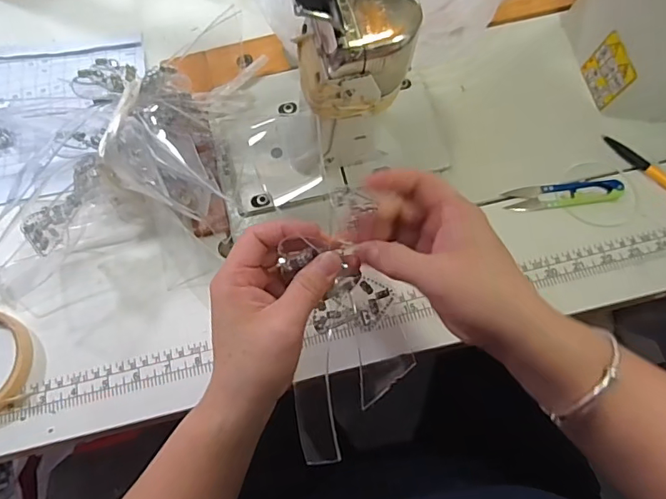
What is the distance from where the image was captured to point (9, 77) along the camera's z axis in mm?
515

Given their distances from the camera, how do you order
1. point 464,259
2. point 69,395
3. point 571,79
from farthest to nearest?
point 571,79
point 69,395
point 464,259

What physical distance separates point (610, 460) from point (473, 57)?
1.163ft

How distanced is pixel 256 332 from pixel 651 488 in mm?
252

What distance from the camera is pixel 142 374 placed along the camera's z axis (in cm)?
40.8

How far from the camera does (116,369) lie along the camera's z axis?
40.9 cm

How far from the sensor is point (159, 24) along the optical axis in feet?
1.789

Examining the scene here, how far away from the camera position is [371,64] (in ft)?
1.023

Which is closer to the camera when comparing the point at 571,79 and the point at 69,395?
the point at 69,395

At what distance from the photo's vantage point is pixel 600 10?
450 millimetres

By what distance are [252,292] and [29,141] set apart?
0.344 m

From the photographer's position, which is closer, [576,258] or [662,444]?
[662,444]

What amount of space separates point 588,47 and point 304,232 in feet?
1.179

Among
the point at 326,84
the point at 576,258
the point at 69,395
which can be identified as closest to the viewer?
the point at 326,84

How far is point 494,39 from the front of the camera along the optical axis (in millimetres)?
480

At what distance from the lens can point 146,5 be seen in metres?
0.555

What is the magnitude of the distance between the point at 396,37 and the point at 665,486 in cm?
31.0

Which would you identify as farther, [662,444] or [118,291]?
[118,291]

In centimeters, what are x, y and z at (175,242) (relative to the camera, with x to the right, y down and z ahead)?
(-14.3, -0.7, 44.8)

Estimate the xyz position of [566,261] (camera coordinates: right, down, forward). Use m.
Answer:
(0.201, 0.009, 0.445)

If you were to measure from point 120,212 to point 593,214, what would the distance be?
1.422 ft

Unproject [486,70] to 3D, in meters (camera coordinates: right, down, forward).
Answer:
(0.147, -0.172, 0.485)

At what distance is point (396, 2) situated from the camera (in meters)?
0.309
